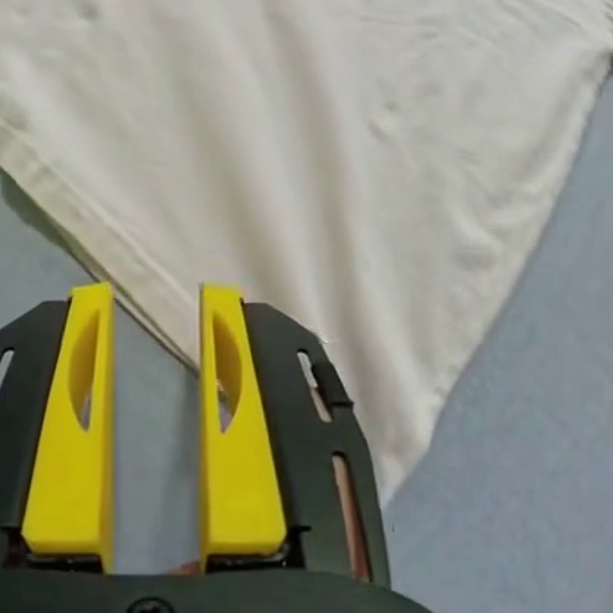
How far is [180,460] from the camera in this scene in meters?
0.21

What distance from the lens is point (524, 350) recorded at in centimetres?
25.0

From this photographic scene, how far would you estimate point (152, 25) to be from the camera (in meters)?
0.23

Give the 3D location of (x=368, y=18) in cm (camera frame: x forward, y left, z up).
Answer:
(26.2, -5.9, 20.3)

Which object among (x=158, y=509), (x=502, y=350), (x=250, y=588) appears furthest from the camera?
(x=502, y=350)

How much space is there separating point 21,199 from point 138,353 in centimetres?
12.8

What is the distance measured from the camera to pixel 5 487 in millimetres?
52

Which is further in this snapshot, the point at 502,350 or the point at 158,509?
the point at 502,350

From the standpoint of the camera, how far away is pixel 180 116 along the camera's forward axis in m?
0.23

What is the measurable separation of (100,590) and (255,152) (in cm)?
23.0

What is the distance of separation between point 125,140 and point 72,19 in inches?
4.96

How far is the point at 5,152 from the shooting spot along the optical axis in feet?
0.65

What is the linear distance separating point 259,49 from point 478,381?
0.25 m

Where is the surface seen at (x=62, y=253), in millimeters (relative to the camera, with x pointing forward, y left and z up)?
(208, 141, 32)

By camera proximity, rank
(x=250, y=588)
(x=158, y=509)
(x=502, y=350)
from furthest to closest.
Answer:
(x=502, y=350)
(x=158, y=509)
(x=250, y=588)

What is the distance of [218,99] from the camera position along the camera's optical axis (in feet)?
0.76

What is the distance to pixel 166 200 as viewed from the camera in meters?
0.22

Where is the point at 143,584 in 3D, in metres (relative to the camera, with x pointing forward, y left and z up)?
(0.044, 0.019, -0.038)

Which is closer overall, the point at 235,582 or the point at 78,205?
the point at 235,582

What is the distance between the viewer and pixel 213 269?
0.726 feet

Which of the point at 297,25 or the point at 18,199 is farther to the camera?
the point at 297,25

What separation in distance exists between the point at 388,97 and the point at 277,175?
0.315ft

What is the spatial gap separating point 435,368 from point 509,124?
17.5 centimetres
